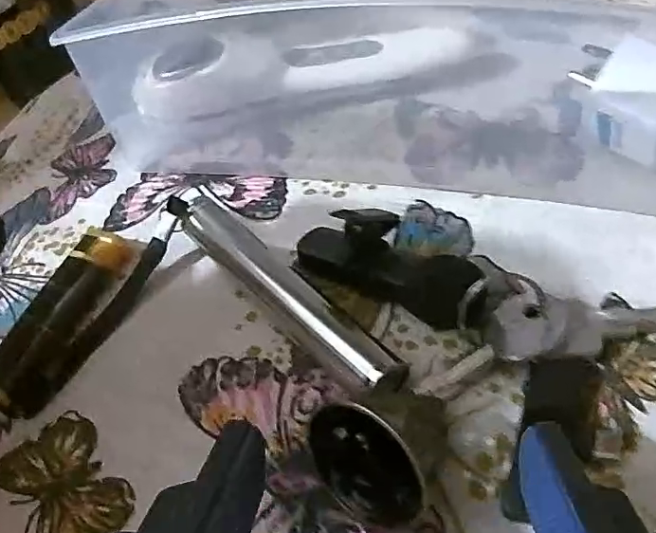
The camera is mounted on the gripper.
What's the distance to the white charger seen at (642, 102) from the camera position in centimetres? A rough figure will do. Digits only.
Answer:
14
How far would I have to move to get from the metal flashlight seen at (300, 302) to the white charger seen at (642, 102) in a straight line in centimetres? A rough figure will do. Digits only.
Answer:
11
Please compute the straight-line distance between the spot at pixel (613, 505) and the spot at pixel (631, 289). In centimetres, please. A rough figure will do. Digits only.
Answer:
9
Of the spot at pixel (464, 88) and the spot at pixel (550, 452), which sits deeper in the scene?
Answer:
spot at pixel (464, 88)
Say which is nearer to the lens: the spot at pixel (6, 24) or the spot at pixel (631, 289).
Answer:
spot at pixel (631, 289)
